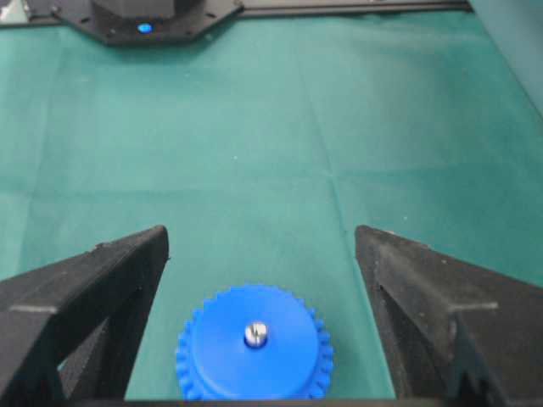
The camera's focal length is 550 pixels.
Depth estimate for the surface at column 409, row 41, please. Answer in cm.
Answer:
52
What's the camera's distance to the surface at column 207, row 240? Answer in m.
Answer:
0.38
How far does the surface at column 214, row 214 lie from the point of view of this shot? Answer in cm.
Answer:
39
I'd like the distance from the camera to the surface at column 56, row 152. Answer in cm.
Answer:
42
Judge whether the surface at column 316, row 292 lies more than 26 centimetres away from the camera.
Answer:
Yep.
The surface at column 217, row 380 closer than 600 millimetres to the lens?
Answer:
Yep.
